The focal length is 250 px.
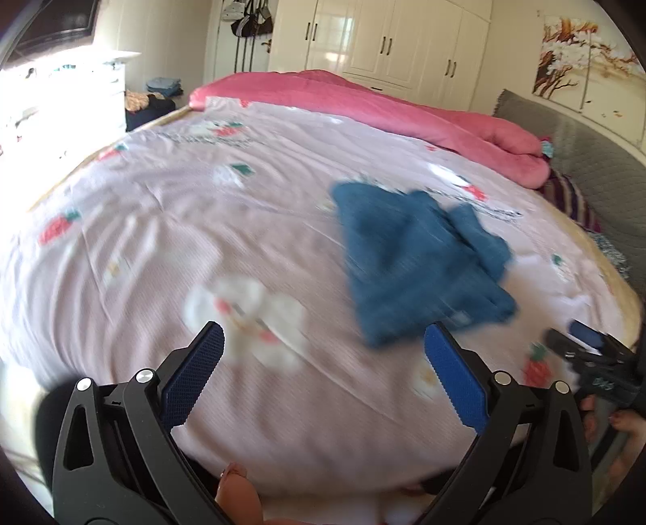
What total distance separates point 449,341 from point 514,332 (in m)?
0.199

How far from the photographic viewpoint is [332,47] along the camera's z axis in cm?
191.0

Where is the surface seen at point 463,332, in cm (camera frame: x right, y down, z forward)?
(13.1, 7.0, 19.7)

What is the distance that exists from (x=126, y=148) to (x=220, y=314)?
1.474 feet

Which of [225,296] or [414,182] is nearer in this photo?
[225,296]

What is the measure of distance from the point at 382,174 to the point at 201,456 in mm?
475

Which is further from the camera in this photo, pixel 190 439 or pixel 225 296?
pixel 225 296

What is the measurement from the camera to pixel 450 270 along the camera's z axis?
0.174 metres

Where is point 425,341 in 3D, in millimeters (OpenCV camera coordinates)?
(51, 41, 110)

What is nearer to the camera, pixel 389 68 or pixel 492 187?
pixel 492 187

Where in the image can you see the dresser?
[101, 81]

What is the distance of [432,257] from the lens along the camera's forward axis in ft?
0.607

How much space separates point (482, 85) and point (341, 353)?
3.400 metres

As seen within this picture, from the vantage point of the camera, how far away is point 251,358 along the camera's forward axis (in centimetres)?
16.0

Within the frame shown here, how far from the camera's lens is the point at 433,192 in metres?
0.430

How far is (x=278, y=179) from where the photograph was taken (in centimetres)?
35.4

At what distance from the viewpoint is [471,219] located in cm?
22.8

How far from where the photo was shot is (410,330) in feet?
0.538
